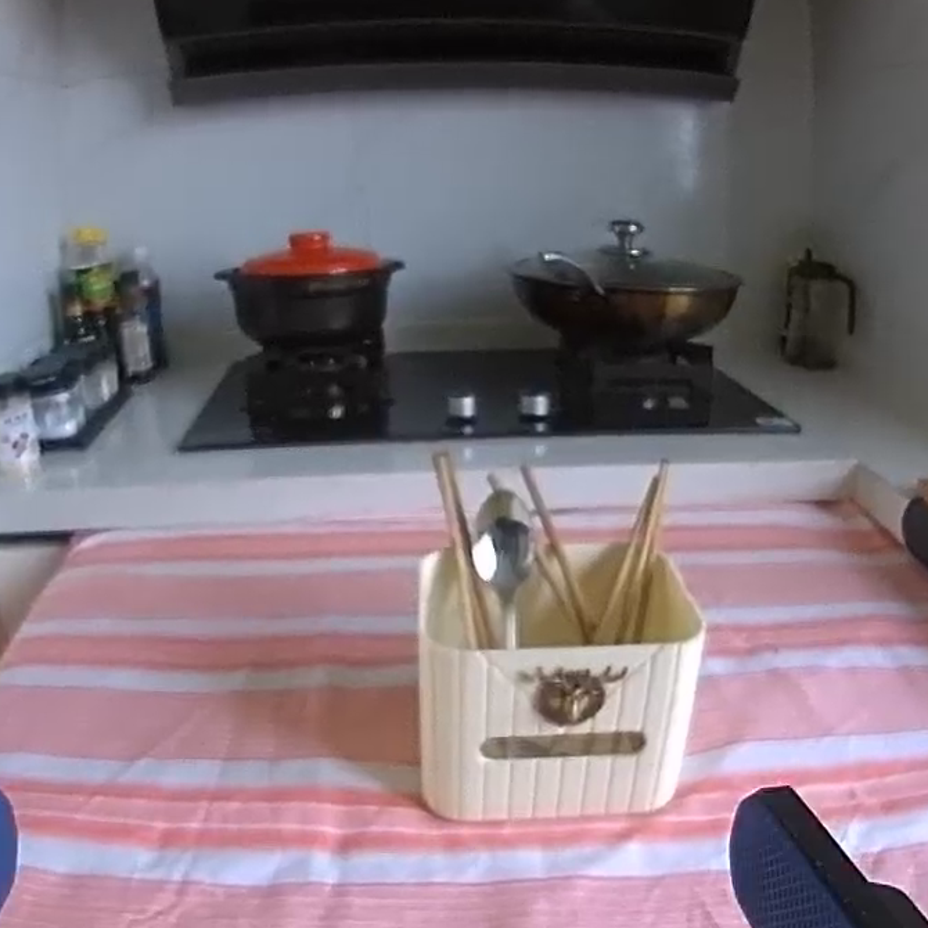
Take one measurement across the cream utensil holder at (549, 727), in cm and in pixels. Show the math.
Physical size ≈ 15.7 cm
Edge pixels: (418, 685), (696, 685)
Size in the image = 696 - 418 = 278 px
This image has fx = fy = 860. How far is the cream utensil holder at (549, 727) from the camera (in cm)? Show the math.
Distance = focal length × physical size / size in the image = 860 × 15.7 / 278 = 48.6 cm
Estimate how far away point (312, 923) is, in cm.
43.3
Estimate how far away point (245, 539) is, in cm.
86.6
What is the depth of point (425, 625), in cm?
48.9
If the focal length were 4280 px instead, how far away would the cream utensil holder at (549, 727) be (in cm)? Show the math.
Distance = focal length × physical size / size in the image = 4280 × 15.7 / 278 = 241.7 cm
